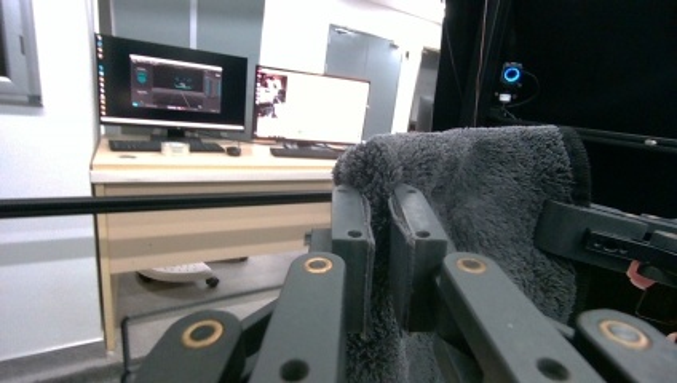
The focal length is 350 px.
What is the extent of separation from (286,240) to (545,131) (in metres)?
1.500

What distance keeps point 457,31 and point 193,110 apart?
1.183 m

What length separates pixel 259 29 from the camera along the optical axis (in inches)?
72.02

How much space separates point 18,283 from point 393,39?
4.612 meters

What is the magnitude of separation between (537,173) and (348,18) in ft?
15.139

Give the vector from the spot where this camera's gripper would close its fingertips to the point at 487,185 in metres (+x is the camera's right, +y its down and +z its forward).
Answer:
(0.060, -0.010, 0.048)

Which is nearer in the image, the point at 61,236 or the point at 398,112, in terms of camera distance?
the point at 61,236

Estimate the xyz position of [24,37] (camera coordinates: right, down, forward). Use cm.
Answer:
(-84.9, -41.7, 93.2)

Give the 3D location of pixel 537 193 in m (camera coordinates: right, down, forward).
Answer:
(0.094, 0.001, 0.164)

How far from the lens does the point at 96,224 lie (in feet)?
3.852

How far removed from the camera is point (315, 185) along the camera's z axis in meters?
1.549

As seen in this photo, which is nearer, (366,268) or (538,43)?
(366,268)

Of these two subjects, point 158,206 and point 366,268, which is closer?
point 366,268

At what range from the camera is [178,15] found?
1.644 m

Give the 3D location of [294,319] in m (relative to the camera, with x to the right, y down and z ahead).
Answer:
(-0.007, 0.021, 0.057)

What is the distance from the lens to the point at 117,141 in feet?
4.432

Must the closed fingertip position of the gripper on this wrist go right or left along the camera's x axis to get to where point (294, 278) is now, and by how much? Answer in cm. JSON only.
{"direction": "left", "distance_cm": 1.8}

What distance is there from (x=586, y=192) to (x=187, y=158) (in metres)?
1.382

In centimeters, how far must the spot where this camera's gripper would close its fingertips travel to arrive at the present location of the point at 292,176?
137.1

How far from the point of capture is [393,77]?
484.0cm

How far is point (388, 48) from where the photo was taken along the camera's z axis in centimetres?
470.8

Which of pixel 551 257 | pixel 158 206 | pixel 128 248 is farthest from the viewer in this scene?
pixel 128 248

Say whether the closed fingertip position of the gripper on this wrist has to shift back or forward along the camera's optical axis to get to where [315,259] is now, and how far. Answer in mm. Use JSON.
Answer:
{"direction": "back", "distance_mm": 40}

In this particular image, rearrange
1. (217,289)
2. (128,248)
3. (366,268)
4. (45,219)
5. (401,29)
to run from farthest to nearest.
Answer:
(401,29)
(217,289)
(128,248)
(45,219)
(366,268)

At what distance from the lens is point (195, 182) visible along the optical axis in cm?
127.3

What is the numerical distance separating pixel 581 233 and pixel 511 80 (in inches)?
56.92

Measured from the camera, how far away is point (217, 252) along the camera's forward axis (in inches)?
57.05
